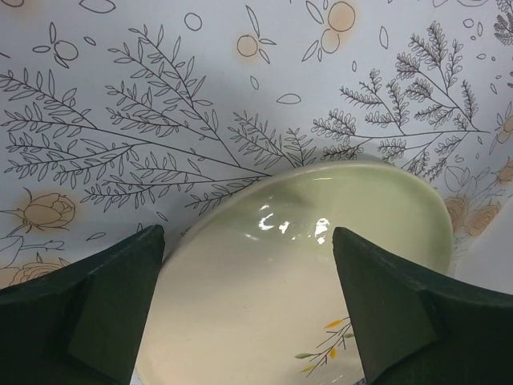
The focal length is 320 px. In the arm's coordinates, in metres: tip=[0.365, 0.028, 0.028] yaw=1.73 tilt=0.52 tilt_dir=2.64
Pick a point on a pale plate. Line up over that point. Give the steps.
Pale plate: at (248, 298)
Spot straight below the gripper: (242, 225)
Gap right in the image ≈ 0.003 m
Gap up in the image ≈ -0.050 m
Image right, in the arm's axes = (cos(yaw), sin(yaw)) = (cos(1.73), sin(1.73)) = (-0.159, 0.987)
Image up, in the arm's axes = (-sin(yaw), cos(yaw)) = (-0.987, -0.159)
Move = gap right · image right + gap up · image up = 0.003 · (-0.159, 0.987) + (-0.050) · (-0.987, -0.159) = (0.049, 0.011) m
Target = tip + move = (0.365, 0.028) + (0.049, 0.011) = (0.414, 0.039) m
Length of the move = √(0.049² + 0.011²) = 0.050 m
Already lined up (within 0.02 m)? 0.050 ≥ 0.02, so no
